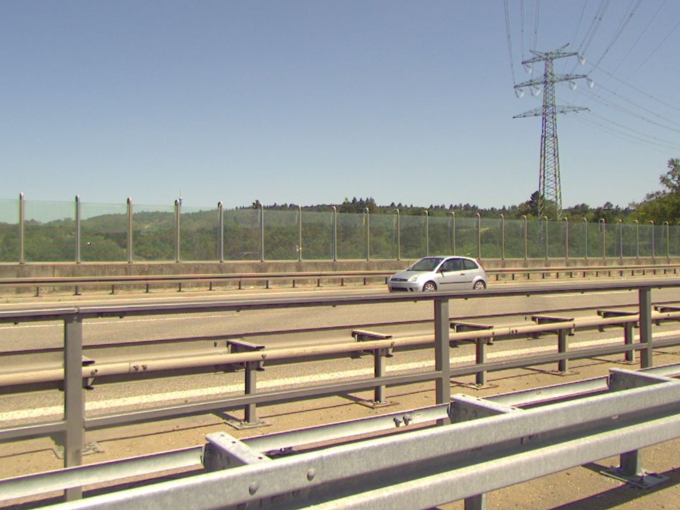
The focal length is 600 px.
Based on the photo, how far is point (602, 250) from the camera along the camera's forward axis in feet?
139

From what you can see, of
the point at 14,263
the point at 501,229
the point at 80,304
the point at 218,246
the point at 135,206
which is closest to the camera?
the point at 80,304

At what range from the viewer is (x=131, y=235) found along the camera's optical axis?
23253 mm

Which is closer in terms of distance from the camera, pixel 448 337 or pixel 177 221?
pixel 448 337

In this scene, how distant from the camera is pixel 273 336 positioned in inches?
405

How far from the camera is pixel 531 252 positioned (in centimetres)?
3793

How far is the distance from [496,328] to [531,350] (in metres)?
3.04

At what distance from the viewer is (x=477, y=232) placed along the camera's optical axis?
35.1 metres

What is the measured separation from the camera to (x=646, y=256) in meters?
45.5

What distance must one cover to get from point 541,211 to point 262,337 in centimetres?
3204

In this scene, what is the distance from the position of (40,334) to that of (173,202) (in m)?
14.7

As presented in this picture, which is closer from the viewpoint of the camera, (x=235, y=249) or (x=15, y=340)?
(x=15, y=340)

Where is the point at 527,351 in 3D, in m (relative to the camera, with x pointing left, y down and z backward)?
(-2.63, 1.31, -8.93)

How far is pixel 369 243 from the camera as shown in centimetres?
3040

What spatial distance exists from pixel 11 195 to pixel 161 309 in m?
9.46

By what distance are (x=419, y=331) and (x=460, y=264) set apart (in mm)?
16695

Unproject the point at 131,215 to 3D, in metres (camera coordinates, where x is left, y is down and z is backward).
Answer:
(8.32, -1.49, -23.23)

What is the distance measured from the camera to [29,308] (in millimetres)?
15259

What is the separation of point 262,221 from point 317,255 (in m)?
3.31

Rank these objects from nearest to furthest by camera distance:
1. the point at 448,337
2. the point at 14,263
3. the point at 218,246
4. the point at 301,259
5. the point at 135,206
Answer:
the point at 448,337 < the point at 14,263 < the point at 135,206 < the point at 218,246 < the point at 301,259

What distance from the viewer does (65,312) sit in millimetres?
14035

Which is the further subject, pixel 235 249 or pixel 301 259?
pixel 301 259

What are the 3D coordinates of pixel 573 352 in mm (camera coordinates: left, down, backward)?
(-2964, 1196, -8143)
